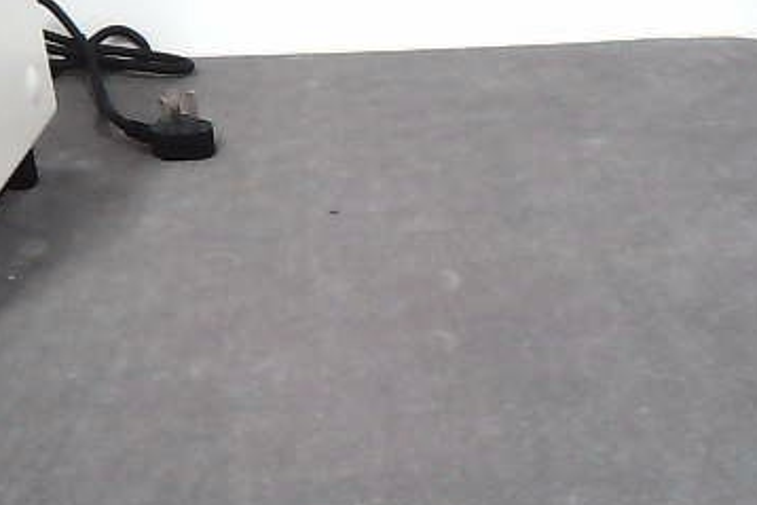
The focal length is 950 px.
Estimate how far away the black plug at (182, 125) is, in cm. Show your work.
Actual size ≈ 3.5 cm
Edges: (153, 125), (212, 125)
Apparent size = 212 - 153 = 59 px
Depth = focal length * actual size / apparent size = 950 * 3.5 / 59 = 56.4 cm
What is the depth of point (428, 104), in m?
0.641
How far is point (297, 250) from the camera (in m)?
0.465
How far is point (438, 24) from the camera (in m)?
0.722
